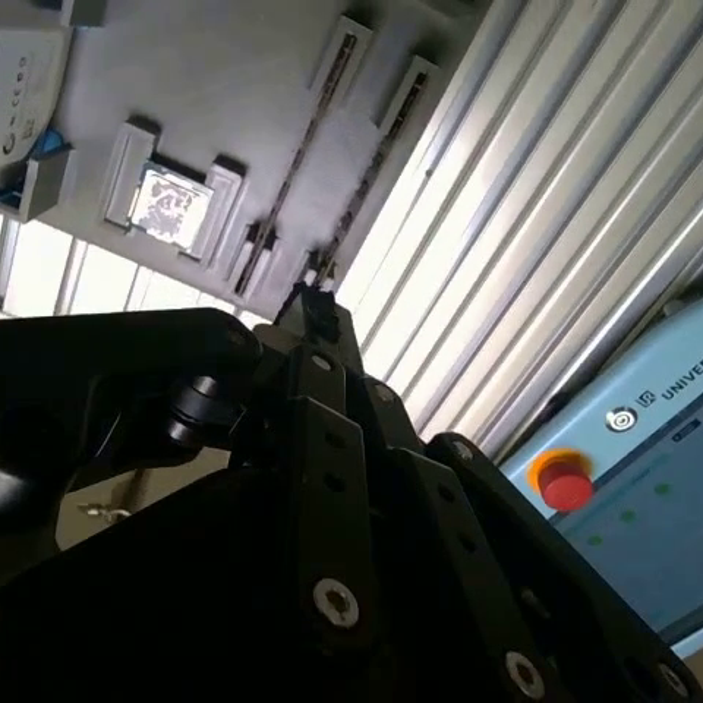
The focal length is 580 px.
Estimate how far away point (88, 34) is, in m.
0.272
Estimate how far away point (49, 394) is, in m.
0.078
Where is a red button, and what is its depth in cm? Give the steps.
Position in the image: (567, 489)
Opposite edges: (539, 486), (592, 486)
Span in pixels = 592 - 539 = 53 px
True span: about 2.9 cm
Depth = focal length * true span / span in pixels = 580 * 2.9 / 53 = 31.7 cm
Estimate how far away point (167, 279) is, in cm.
33.9
